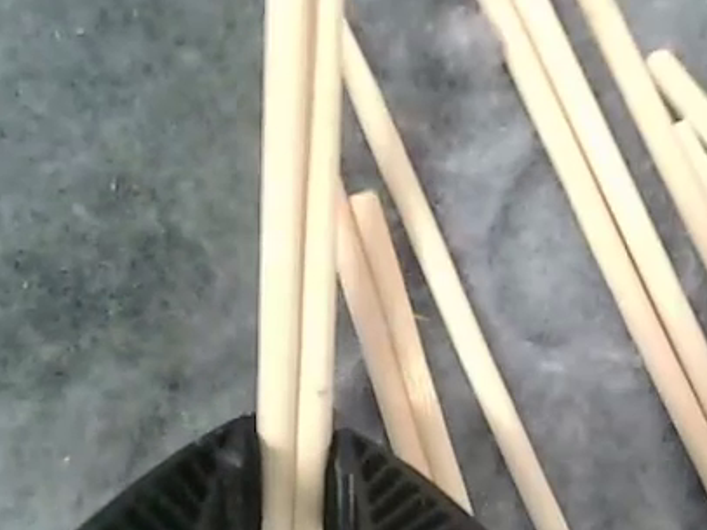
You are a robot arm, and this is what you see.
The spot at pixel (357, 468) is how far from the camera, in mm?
115 millimeters.
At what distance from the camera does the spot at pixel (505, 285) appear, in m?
0.154 meters.
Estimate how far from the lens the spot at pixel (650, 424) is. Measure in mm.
154 millimeters.
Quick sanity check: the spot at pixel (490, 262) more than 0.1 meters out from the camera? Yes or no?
Yes.
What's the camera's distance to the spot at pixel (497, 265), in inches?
6.0 inches.
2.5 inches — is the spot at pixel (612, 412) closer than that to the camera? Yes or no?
No.
